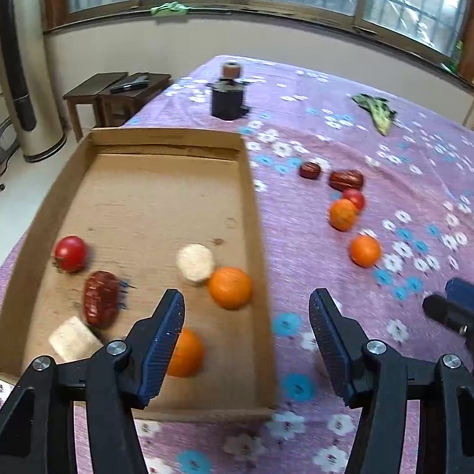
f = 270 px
Shifting my gaze from the tomato at x=69, y=256 to the orange at x=228, y=284 in this shot, do my eyes move left or right?
a. right
b. left
a. right
If the gripper were lined up over the tomato at x=69, y=256 but meant to reach the orange at x=228, y=284, which way should it shift in the image, left or right?
a. right
b. left
a. right
